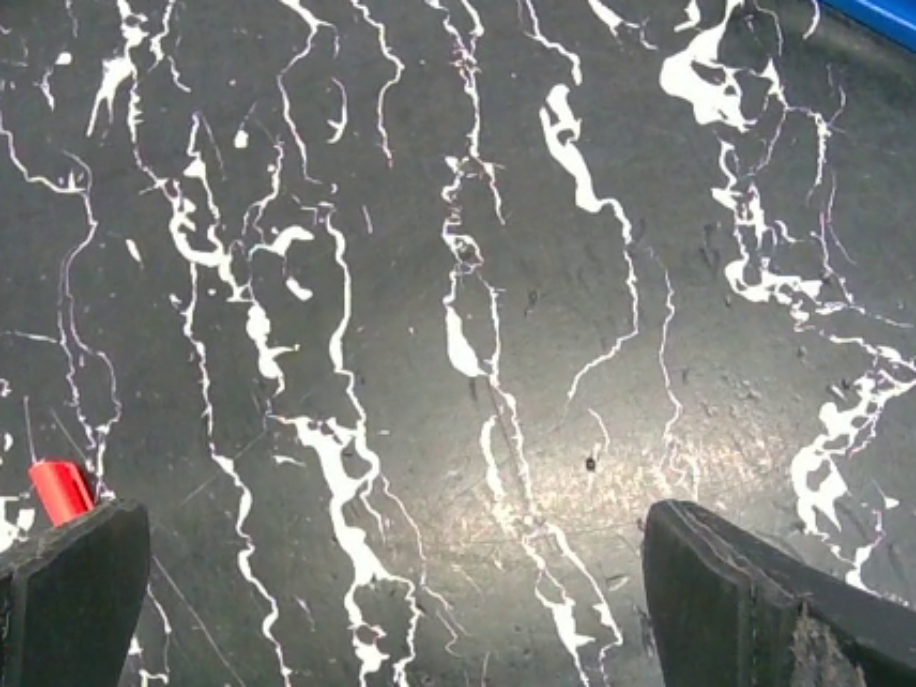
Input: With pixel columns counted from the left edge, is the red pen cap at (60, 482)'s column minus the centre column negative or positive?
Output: Negative.
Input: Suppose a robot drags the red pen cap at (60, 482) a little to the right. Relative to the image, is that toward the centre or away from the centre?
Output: Toward the centre.
